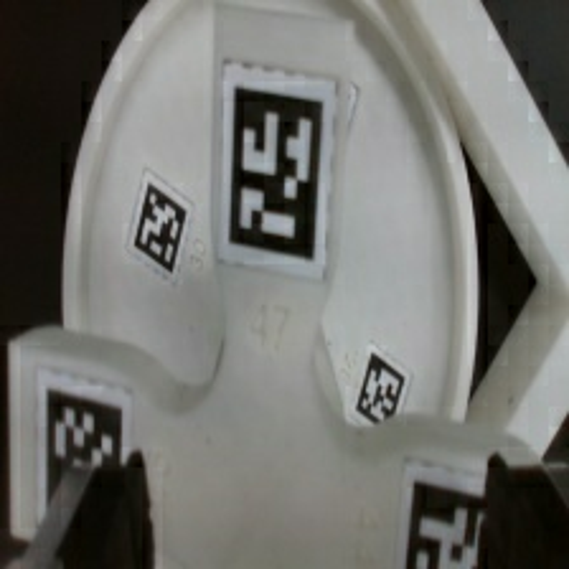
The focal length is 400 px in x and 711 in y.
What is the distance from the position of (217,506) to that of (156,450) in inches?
0.66

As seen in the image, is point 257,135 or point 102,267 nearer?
point 257,135

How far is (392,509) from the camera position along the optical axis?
0.094 meters

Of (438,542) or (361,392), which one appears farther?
(361,392)

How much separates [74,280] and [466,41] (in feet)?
0.623

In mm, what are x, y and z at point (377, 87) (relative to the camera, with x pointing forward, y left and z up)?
(201, -44, 54)

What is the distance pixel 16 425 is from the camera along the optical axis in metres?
0.101

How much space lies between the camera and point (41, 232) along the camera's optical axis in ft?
0.673

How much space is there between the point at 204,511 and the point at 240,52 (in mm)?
62

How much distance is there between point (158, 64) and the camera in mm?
196

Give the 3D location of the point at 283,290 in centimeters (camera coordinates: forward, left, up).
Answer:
(9.2, 0.1, -0.1)

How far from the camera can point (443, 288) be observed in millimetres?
213

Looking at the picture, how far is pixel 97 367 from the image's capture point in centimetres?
9.8

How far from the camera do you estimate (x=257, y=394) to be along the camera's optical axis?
0.310 feet

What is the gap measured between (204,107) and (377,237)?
96 mm

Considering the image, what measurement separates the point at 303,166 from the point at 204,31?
12.8 cm

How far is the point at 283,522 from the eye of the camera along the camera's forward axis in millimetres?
97

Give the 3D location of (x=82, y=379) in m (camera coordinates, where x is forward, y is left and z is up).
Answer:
(0.098, 0.050, -0.014)

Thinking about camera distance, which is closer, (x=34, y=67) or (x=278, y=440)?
(x=278, y=440)

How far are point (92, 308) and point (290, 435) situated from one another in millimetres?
149

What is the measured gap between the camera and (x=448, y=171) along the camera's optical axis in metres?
0.198
